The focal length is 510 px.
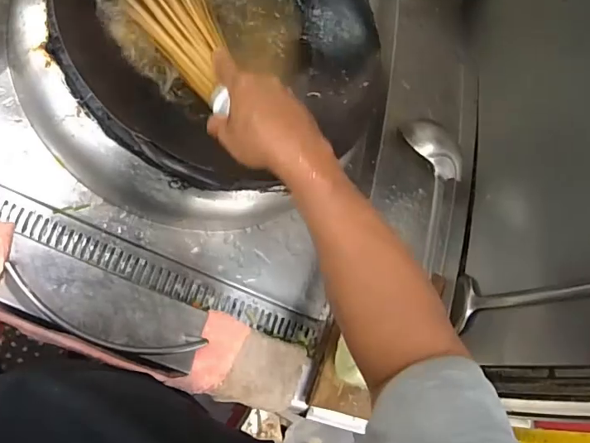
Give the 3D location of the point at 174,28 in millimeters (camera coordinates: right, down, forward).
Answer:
(-128, -219, 538)

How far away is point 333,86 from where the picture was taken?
2.258 ft

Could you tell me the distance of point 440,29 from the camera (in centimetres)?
92.4

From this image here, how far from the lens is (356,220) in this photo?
1.363 ft

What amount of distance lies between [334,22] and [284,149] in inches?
14.14

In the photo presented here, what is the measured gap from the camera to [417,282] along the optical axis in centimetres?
40.6

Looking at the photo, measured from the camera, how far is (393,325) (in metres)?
0.40

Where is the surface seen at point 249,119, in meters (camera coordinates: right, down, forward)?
(-0.039, -0.088, 0.441)

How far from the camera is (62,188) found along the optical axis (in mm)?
590

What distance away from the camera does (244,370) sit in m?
0.62

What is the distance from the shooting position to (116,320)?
1.789 ft

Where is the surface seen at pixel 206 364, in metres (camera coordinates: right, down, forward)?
(-0.100, 0.172, 0.595)

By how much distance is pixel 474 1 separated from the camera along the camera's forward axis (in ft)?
3.04
